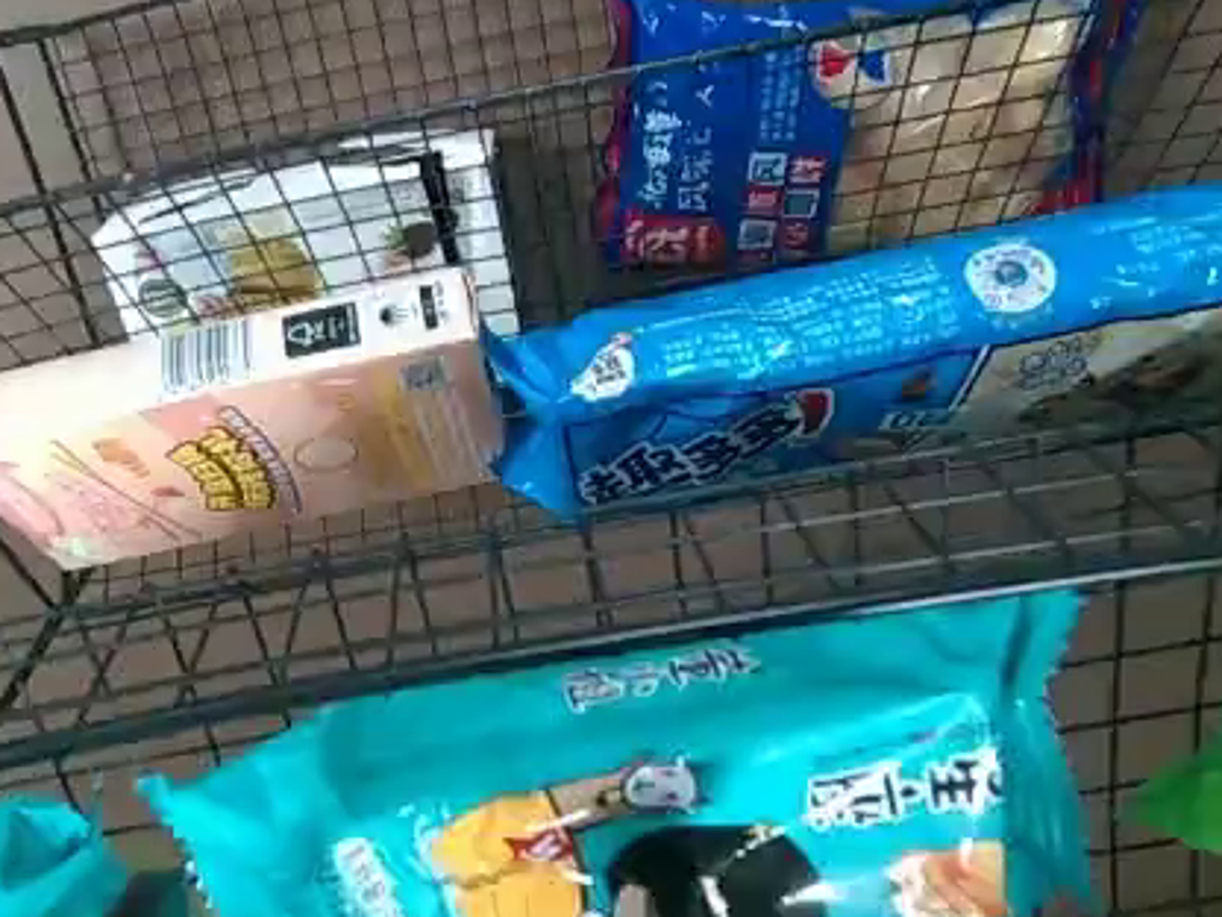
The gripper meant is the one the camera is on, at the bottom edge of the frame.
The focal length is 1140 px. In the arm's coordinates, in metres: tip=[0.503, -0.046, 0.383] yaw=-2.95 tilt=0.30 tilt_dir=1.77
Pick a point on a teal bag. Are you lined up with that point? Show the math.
Teal bag: pixel (415, 868)
Going straight down, the gripper lands at: (420, 912)
Error right in the image ~ 0.000 m
Error up in the image ~ 0.014 m
Image right, in the arm's axes = (cos(yaw), sin(yaw)) = (cos(-2.95), sin(-2.95)) = (-0.982, -0.190)
Image up, in the arm's axes = (-sin(yaw), cos(yaw)) = (0.190, -0.982)
Move = error right * image right + error up * image up = 0.000 * (-0.982, -0.190) + 0.014 * (0.190, -0.982) = (0.003, -0.014) m
Goal = tip + move = (0.503, -0.046) + (0.003, -0.014) = (0.506, -0.060) m
Length of the move = sqrt(0.003**2 + (-0.014)**2) = 0.014 m
Lined up (within 0.02 m)? 0.014 < 0.02, so yes
